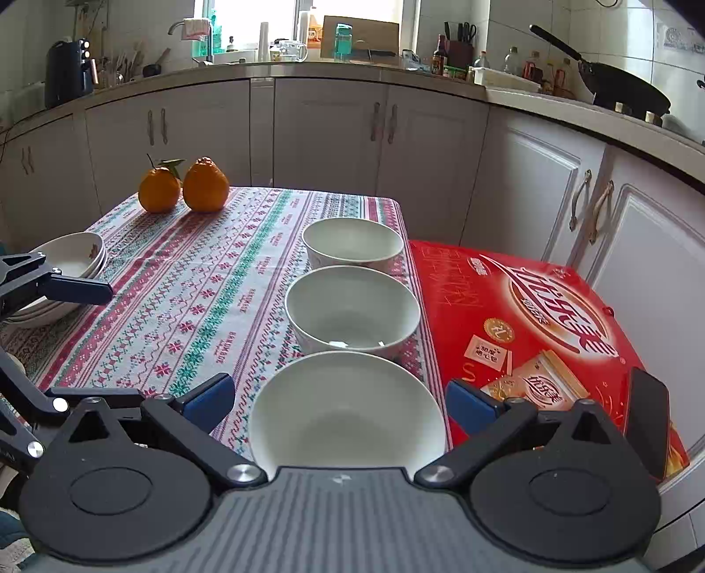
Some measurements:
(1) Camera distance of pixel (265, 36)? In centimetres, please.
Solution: 109.2 cm
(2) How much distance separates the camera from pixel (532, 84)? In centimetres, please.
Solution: 85.7 cm
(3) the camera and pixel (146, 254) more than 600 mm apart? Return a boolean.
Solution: False
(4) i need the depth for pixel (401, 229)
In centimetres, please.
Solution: 50.2 cm
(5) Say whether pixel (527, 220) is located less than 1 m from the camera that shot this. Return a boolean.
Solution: True
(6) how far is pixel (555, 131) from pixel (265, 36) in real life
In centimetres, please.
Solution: 126.9 cm
